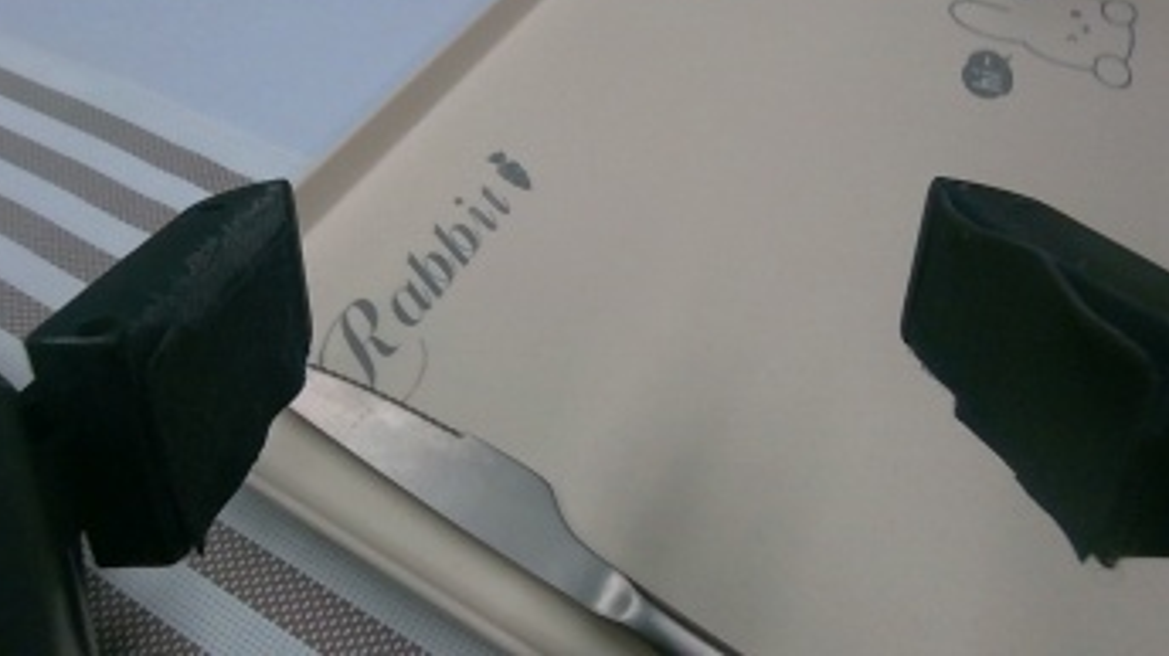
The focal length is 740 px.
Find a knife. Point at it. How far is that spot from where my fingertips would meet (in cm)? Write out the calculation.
Where the fingertips would meet: pixel (590, 216), depth ≈ 10.8 cm
Knife: pixel (474, 484), depth ≈ 18.0 cm
Forward = object depth - fingertip depth = 18.0 - 10.8 = 7.2 cm
Right of the fingertips ≈ -2.5 cm
Down from the fingertips ≈ 6.2 cm
Straight-line distance = √(forward² + right² + down²) = √(7.2² + (-2.5)² + 6.2²) = 9.8 cm
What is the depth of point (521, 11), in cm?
30.2
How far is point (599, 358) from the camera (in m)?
0.20
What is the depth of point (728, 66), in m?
0.29
